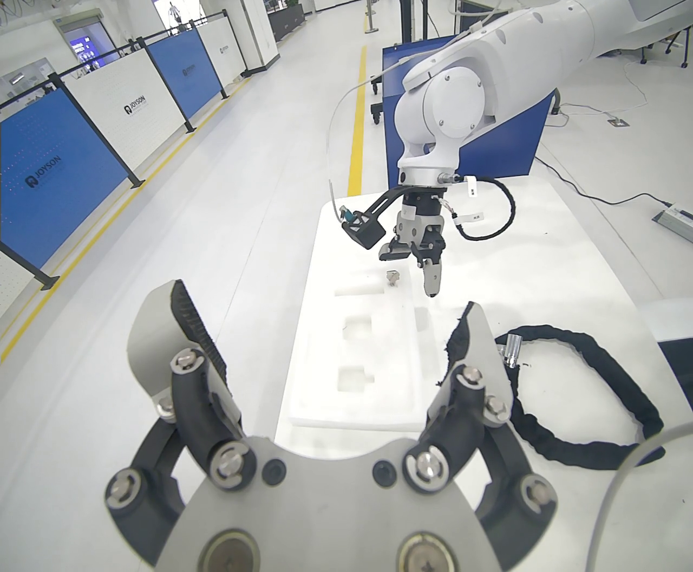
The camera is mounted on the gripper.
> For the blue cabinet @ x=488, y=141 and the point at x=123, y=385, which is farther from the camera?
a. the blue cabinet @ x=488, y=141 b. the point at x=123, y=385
b
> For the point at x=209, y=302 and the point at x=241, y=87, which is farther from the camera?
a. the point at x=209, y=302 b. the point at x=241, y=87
b
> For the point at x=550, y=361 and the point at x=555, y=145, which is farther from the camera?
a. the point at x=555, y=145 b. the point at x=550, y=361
a
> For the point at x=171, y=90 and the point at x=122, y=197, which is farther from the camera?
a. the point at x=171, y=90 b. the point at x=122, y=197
a
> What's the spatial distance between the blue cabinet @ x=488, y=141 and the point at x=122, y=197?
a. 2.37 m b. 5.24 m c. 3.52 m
c
